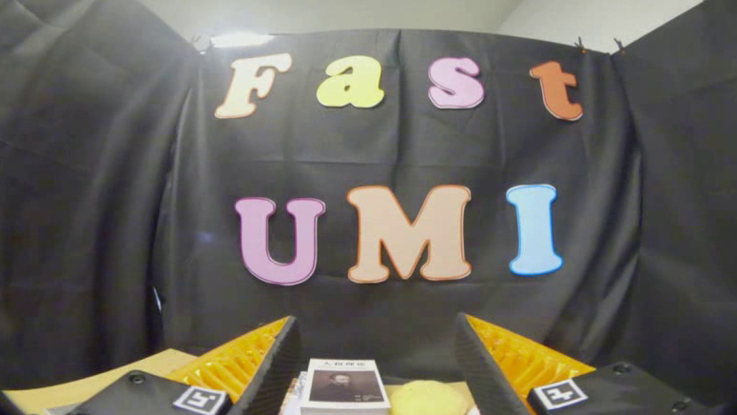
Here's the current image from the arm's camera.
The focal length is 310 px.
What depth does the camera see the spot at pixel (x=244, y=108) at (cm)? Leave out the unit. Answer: 112.9
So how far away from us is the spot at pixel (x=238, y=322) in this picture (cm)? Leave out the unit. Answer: 93.9
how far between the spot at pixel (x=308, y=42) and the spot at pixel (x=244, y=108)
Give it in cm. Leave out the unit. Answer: 45.1
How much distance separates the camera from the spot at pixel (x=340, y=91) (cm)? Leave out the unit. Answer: 108.6
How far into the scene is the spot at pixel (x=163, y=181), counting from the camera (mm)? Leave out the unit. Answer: 1045
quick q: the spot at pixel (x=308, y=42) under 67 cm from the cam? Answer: No.
